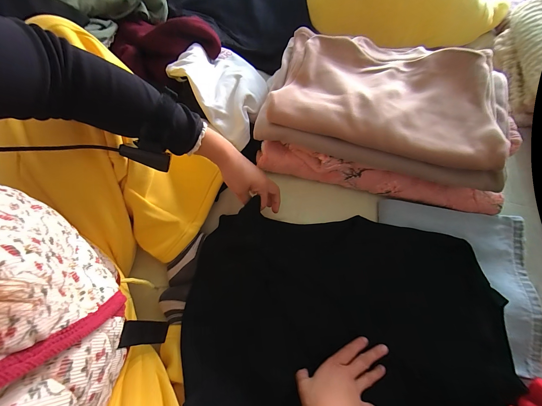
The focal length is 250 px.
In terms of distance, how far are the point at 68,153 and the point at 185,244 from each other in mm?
234

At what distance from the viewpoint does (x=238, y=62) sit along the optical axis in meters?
0.628

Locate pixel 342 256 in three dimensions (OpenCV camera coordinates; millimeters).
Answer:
(143, 107, 494)

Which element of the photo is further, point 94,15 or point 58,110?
point 94,15

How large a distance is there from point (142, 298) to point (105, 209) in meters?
0.202

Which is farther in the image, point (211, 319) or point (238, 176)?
point (211, 319)

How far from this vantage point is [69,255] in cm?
22.3

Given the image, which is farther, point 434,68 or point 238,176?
point 434,68

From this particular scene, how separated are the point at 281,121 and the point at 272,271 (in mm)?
287

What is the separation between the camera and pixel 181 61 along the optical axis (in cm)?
52.0

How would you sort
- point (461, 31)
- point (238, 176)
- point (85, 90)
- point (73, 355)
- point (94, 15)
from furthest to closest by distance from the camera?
point (461, 31)
point (94, 15)
point (238, 176)
point (85, 90)
point (73, 355)

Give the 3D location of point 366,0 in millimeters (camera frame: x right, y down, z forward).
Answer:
(254, -536, 652)

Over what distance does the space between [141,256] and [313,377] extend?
1.236ft

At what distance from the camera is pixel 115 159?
383 millimetres

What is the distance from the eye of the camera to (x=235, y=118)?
0.508m

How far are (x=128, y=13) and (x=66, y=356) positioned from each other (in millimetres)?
805

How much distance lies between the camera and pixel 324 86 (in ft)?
1.508

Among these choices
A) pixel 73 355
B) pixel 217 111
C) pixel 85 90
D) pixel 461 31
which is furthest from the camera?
pixel 461 31

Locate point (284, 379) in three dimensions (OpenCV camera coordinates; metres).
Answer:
(0.021, 0.286, 0.399)

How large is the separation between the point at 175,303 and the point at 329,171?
38.5cm

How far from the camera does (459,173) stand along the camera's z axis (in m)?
0.418

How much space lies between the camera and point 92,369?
195 mm

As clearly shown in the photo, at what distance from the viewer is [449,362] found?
400mm
